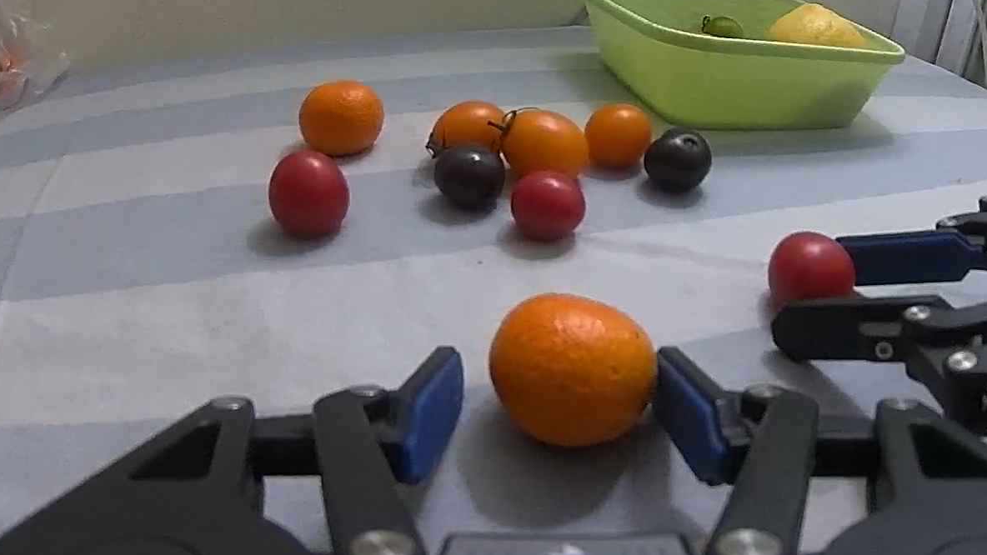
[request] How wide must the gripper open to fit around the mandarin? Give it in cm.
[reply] 3.8 cm
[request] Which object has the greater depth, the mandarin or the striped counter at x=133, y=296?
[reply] the striped counter
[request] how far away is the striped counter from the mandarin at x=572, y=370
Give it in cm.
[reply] 16.1 cm
